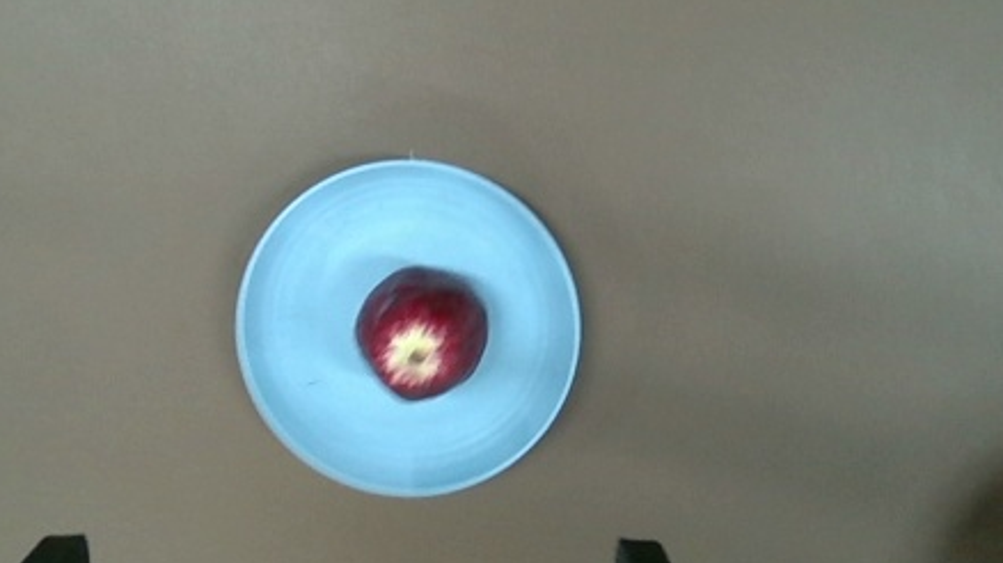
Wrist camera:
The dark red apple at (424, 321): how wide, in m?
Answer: 0.068 m.
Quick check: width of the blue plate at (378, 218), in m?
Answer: 0.198 m.
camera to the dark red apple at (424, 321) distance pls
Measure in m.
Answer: 0.454 m.
